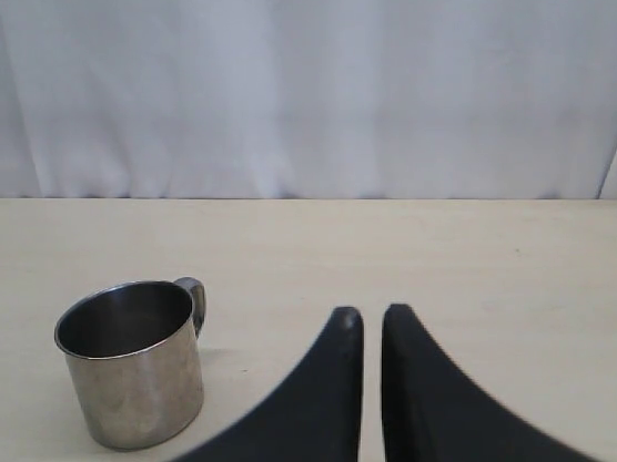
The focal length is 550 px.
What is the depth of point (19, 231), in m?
0.639
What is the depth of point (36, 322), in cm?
48.4
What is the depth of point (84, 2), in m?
0.608
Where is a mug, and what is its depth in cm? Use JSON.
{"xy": [127, 339], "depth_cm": 40.2}
